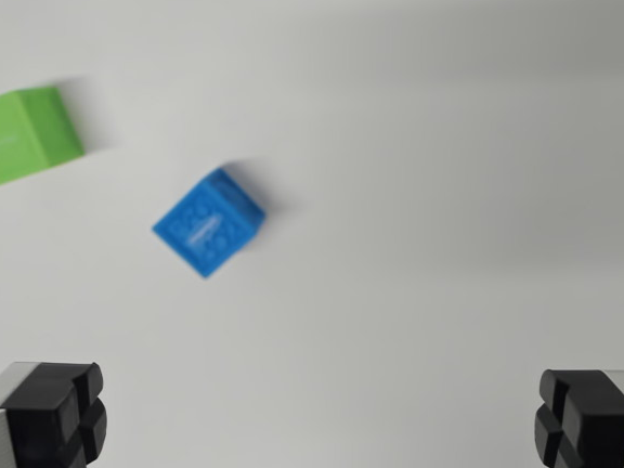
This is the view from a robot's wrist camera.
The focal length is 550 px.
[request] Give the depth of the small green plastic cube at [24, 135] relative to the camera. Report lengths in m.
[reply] About 0.377 m
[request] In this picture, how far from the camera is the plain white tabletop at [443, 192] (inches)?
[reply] About 16.5 in
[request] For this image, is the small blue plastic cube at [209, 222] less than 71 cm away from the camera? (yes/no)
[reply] Yes
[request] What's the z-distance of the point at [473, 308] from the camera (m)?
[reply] About 0.446 m
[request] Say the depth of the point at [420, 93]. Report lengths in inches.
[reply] About 15.8 in
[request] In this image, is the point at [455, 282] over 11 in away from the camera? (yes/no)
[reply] Yes
